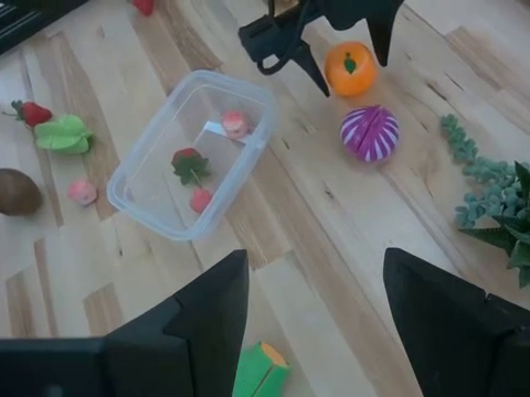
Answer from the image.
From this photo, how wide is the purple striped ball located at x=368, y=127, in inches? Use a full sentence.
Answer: The purple striped ball located at x=368, y=127 is roughly 2.0 in across.
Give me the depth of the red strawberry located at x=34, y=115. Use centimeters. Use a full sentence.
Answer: The red strawberry located at x=34, y=115 appears at a camera distance of 47.7 cm.
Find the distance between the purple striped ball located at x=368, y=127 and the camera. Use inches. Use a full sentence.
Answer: The z-distance from the camera to the purple striped ball located at x=368, y=127 is 12.8 in.
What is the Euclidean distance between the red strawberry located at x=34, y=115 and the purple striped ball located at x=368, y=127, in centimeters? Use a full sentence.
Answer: Measured point to point, the red strawberry located at x=34, y=115 and the purple striped ball located at x=368, y=127 are 44.0 cm apart.
